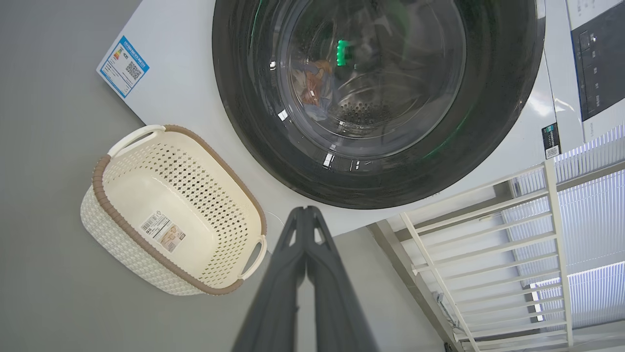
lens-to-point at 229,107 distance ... 0.41 m
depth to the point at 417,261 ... 1.78 m
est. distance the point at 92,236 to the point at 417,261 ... 1.91 m
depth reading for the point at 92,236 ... 0.37 m
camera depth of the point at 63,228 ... 0.34 m
